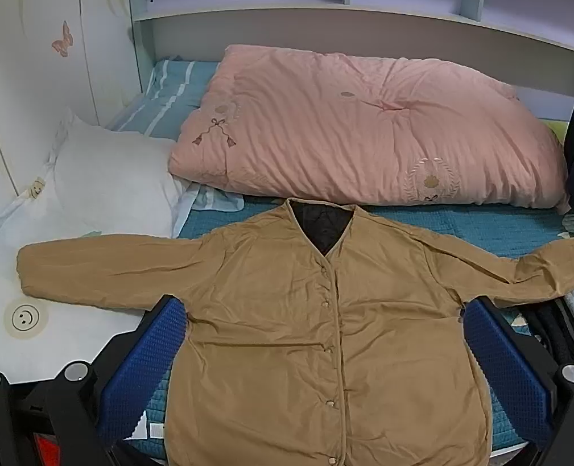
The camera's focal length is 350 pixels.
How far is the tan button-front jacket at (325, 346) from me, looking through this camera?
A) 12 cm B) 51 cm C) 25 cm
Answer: B
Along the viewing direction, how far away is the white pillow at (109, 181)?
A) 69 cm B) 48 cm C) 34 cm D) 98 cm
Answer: A
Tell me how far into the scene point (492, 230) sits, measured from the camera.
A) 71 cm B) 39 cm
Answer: A
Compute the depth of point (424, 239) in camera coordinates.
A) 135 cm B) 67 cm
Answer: B
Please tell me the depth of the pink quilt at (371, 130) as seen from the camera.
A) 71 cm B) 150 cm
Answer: A
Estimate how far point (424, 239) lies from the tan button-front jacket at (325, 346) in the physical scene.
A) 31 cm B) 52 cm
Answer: A
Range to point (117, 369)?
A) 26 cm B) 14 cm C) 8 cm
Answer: C
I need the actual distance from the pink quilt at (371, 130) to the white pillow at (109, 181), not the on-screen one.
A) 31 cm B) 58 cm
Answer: B
